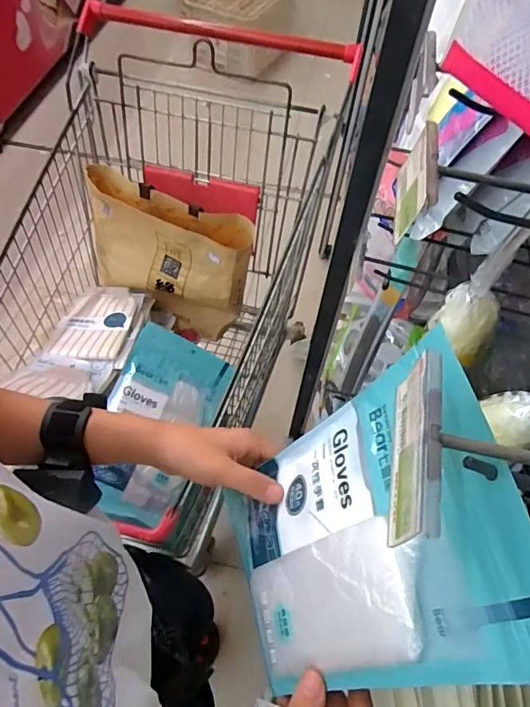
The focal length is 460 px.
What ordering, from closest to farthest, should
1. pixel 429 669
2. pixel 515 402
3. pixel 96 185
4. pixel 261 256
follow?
pixel 429 669 < pixel 515 402 < pixel 96 185 < pixel 261 256

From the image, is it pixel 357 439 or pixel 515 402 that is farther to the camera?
pixel 515 402

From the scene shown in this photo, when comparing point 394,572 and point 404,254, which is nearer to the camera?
point 394,572

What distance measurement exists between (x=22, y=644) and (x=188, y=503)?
0.50 m

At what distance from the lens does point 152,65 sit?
0.86m

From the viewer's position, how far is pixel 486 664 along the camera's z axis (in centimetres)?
20.0

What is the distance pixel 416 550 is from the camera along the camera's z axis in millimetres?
242

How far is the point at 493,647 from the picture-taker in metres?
0.20

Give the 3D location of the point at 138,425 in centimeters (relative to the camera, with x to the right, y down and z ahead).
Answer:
(-10.2, 5.8, 37.3)

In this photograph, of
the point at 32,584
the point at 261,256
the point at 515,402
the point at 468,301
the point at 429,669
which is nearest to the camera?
the point at 429,669

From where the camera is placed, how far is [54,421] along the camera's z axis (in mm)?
379

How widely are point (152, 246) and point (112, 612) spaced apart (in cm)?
76.0

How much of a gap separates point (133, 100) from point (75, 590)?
3.008 ft

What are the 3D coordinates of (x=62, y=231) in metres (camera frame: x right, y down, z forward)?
(-0.411, -0.247, 0.936)

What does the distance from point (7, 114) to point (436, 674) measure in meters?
2.52

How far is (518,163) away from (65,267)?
2.723 feet

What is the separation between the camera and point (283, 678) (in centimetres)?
31.5

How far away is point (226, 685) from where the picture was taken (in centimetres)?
110.2

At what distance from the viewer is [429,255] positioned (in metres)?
0.85

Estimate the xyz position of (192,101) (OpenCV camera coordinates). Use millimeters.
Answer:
(-140, -488, 892)

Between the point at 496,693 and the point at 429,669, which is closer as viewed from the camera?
the point at 429,669

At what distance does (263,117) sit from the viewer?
2.920 feet

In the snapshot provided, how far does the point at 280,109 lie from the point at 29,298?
589 mm
